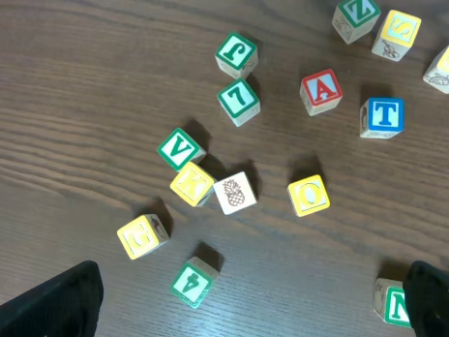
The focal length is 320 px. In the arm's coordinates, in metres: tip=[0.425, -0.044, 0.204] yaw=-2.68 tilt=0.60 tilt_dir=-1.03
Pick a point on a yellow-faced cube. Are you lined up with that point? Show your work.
Yellow-faced cube: at (307, 191)
Spot straight below the gripper: (259, 235)
Offset right in the picture: about 0.042 m
Offset up in the picture: about 0.041 m
Picture right, in the arm's axes = (cos(yaw), sin(yaw)) = (cos(-2.68), sin(-2.68)) = (-0.895, -0.445)
Picture up, in the arm's axes = (-sin(yaw), cos(yaw)) = (0.445, -0.895)
Move = offset right * picture right + offset up * picture up = 0.042 * (-0.895, -0.445) + 0.041 * (0.445, -0.895) = (-0.019, -0.055) m
Target = tip + move = (0.425, -0.044) + (-0.019, -0.055) = (0.406, -0.099) m
Length of the move = sqrt((-0.019)^2 + (-0.055)^2) = 0.058 m
Lined up (within 0.02 m)? 0.058 >= 0.02, so no
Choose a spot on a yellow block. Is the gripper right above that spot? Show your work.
Yellow block: at (401, 23)
Spot straight below the gripper: (259, 235)
Offset right in the picture: about 0.129 m
Offset up in the picture: about 0.195 m
Picture right, in the arm's axes = (cos(yaw), sin(yaw)) = (cos(-2.68), sin(-2.68)) = (-0.895, -0.445)
Picture up, in the arm's axes = (-sin(yaw), cos(yaw)) = (0.445, -0.895)
Move = offset right * picture right + offset up * picture up = 0.129 * (-0.895, -0.445) + 0.195 * (0.445, -0.895) = (-0.029, -0.232) m
Target = tip + move = (0.425, -0.044) + (-0.029, -0.232) = (0.396, -0.276) m
Length of the move = sqrt((-0.029)^2 + (-0.232)^2) = 0.234 m
Lined up (within 0.02 m)? 0.234 >= 0.02, so no
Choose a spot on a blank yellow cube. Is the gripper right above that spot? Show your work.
Blank yellow cube: at (143, 235)
Spot straight below the gripper: (259, 235)
Offset right in the picture: about -0.103 m
Offset up in the picture: about 0.000 m
Picture right, in the arm's axes = (cos(yaw), sin(yaw)) = (cos(-2.68), sin(-2.68)) = (-0.895, -0.445)
Picture up, in the arm's axes = (-sin(yaw), cos(yaw)) = (0.445, -0.895)
Move = offset right * picture right + offset up * picture up = -0.103 * (-0.895, -0.445) + 0.000 * (0.445, -0.895) = (0.092, 0.046) m
Target = tip + move = (0.425, -0.044) + (0.092, 0.046) = (0.517, 0.002) m
Length of the move = sqrt(0.092^2 + 0.046^2) = 0.103 m
Lined up (within 0.02 m)? 0.103 >= 0.02, so no
